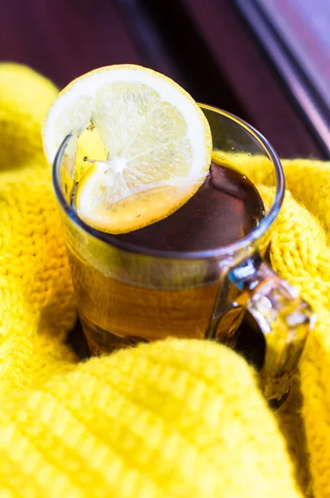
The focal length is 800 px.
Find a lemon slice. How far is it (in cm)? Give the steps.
Location: (131, 146)
Opposite edges: (94, 70), (162, 217)
Span in the image = √((162 − 94)² + (217 − 70)²) = 162 px
Actual span ≈ 6.3 cm
Distance from the camera = focal length × actual span ÷ span in the image = 800 × 6.3 ÷ 162 = 31.1 cm
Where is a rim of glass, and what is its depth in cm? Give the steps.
Location: (185, 254)
Opposite edges: (69, 216), (283, 194)
Span in the image = √((283 − 69)² + (216 − 194)²) = 215 px
Actual span ≈ 7.5 cm
Distance from the camera = focal length × actual span ÷ span in the image = 800 × 7.5 ÷ 215 = 27.9 cm
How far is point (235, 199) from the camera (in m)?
0.326
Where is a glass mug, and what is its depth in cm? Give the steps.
Location: (192, 276)
Opposite edges: (65, 234), (312, 314)
Span in the image = √((312 − 65)² + (314 − 234)²) = 260 px
Actual span ≈ 9.3 cm
Distance from the camera = focal length × actual span ÷ span in the image = 800 × 9.3 ÷ 260 = 28.6 cm
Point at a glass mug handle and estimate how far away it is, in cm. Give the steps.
Location: (271, 321)
Opposite edges: (253, 256), (286, 394)
Span in the image = √((286 − 253)² + (394 − 256)²) = 142 px
Actual span ≈ 4.8 cm
Distance from the camera = focal length × actual span ÷ span in the image = 800 × 4.8 ÷ 142 = 27.0 cm
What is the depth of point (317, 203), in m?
0.332
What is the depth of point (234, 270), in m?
0.276
